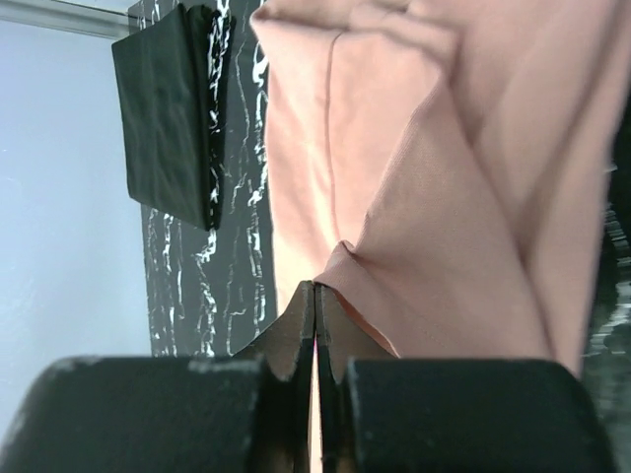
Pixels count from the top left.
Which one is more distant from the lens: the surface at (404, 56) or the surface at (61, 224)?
The surface at (61, 224).
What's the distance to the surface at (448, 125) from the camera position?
About 15.8cm.
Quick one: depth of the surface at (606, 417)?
About 14.9cm.
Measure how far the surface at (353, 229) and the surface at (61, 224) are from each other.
About 52.1cm.
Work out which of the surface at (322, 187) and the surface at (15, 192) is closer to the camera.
The surface at (322, 187).
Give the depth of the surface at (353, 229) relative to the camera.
About 21.8cm.
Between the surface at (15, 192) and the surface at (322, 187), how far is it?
About 49.9cm.
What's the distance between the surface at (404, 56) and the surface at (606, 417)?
About 17.0cm.
